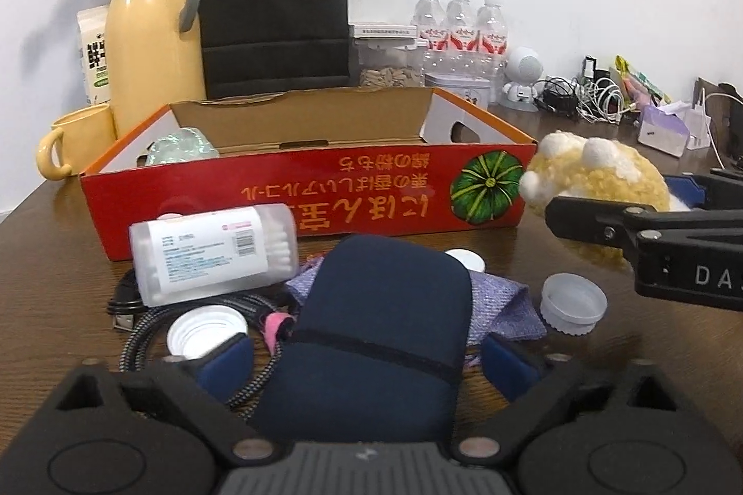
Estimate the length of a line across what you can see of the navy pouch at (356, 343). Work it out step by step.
True span ≈ 6.8 cm
Edge pixels: (291, 331), (463, 363)
Span in pixels = √((463 − 291)² + (363 − 331)²) = 175 px
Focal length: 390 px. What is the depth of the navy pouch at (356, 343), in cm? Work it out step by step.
Depth = focal length × true span ÷ span in pixels = 390 × 6.8 ÷ 175 = 15.2 cm
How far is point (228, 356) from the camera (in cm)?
11.7
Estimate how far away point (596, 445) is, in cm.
5.3
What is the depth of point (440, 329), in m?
0.15
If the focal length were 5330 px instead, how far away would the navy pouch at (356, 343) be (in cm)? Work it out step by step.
Depth = focal length × true span ÷ span in pixels = 5330 × 6.8 ÷ 175 = 207.1 cm
